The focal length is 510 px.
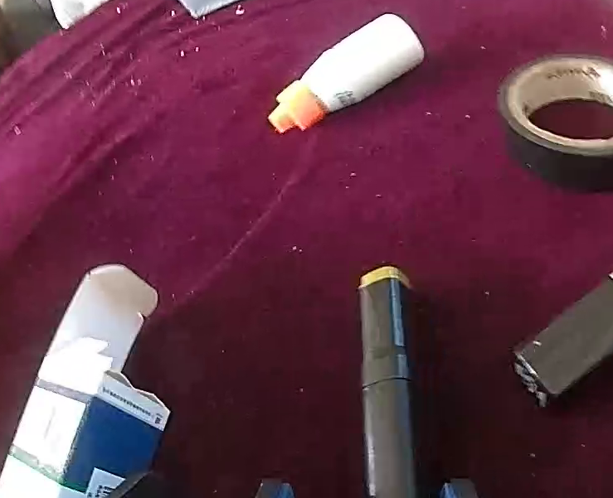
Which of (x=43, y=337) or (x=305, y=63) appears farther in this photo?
(x=305, y=63)

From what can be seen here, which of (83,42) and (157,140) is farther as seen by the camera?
(83,42)

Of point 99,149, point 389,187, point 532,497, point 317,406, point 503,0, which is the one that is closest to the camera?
point 532,497

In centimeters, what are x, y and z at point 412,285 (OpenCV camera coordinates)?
(3.2, 1.1, 15.5)

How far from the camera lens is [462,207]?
0.165 metres

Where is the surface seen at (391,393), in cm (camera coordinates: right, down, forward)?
(2.1, 3.6, 12.2)

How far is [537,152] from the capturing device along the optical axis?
0.150m

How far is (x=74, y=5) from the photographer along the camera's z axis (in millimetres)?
1110

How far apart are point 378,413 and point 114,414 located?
3.22 inches

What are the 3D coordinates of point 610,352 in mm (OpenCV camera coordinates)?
(71, 21, 103)

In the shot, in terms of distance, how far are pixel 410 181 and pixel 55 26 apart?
62.43 inches

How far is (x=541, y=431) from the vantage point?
0.114 meters

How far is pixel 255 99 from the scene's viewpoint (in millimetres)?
260

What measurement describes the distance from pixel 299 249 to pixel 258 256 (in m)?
0.017

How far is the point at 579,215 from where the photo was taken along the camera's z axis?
0.478 ft

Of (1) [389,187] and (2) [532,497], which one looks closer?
(2) [532,497]

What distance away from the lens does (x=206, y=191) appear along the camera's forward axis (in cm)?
22.8

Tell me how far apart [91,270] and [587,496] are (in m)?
0.226

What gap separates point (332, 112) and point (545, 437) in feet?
0.535

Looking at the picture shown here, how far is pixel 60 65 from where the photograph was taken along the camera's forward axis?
0.495 m

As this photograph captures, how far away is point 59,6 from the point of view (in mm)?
1107

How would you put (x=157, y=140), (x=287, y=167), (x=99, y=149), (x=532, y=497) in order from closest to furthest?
1. (x=532, y=497)
2. (x=287, y=167)
3. (x=157, y=140)
4. (x=99, y=149)

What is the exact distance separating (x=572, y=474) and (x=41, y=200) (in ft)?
1.093
